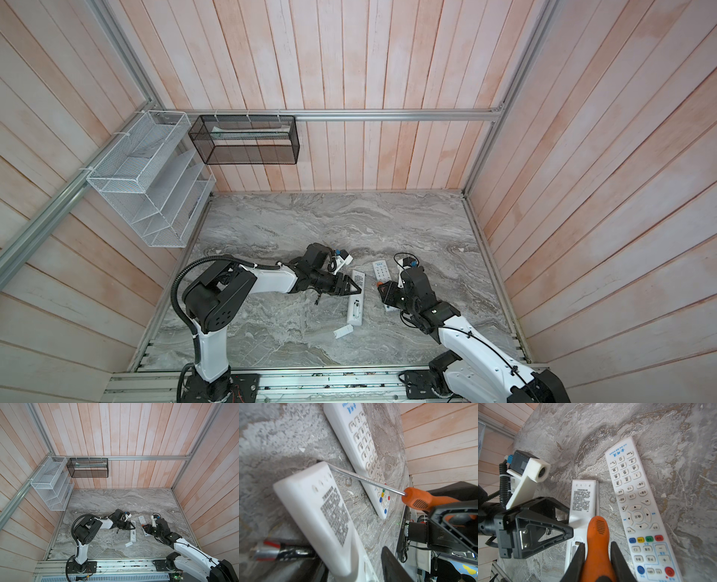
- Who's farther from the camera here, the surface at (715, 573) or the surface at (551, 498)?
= surface at (551, 498)
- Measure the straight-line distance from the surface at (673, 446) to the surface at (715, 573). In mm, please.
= 139
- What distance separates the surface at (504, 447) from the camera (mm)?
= 648
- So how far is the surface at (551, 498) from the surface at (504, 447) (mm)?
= 737
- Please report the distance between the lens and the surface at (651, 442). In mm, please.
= 152
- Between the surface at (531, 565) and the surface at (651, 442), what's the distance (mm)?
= 427
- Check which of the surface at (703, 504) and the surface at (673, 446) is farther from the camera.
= surface at (673, 446)
